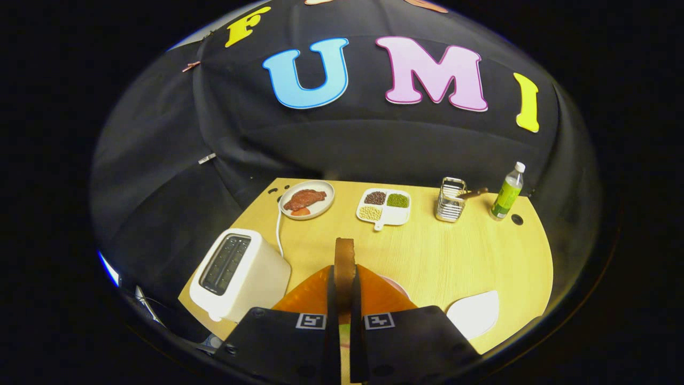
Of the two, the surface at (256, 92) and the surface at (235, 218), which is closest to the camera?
the surface at (256, 92)
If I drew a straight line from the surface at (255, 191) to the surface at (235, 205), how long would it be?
16 cm
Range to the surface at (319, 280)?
12 cm
